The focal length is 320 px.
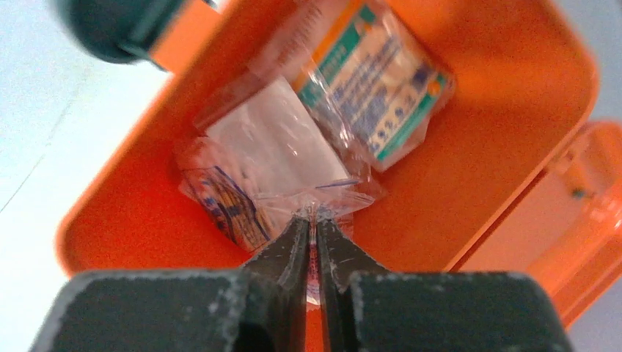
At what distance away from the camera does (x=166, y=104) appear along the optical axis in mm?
124

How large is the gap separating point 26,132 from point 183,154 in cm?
11.8

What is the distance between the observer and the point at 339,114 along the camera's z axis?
0.220m

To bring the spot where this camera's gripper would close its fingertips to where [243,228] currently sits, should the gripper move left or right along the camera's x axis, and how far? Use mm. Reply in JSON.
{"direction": "left", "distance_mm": 48}

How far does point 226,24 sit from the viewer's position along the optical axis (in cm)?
11.9

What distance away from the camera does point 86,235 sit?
13.1cm

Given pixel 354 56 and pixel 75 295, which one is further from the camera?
pixel 354 56

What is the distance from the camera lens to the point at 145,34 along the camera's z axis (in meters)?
0.108

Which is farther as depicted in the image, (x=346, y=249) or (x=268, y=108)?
(x=268, y=108)

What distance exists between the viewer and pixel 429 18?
20.4 centimetres

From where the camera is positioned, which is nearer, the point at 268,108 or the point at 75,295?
the point at 75,295

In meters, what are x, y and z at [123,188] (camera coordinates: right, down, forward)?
(-0.091, 0.005, 0.149)

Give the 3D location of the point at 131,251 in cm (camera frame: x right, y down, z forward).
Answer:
(-9.4, 3.8, 16.1)

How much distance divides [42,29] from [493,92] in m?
0.297

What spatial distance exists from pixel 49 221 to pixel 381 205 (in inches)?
9.98

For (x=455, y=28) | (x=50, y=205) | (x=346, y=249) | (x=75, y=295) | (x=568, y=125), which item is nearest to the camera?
(x=75, y=295)

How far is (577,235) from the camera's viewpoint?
9.80 inches

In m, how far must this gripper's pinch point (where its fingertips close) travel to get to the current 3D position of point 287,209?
0.074

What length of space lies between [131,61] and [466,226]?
0.170 m

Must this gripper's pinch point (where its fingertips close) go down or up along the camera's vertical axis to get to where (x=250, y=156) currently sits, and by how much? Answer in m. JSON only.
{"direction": "up", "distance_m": 0.031}

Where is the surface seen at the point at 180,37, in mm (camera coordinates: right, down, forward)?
(-46, -49, 109)

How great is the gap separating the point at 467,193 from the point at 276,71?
0.141 metres

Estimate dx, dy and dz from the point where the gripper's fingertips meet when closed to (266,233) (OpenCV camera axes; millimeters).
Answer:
(-32, 22, 70)

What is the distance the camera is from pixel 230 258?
0.708 feet

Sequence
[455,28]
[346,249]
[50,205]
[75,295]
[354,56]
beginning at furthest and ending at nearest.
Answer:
[50,205]
[354,56]
[455,28]
[346,249]
[75,295]

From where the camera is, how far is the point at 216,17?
0.111 m
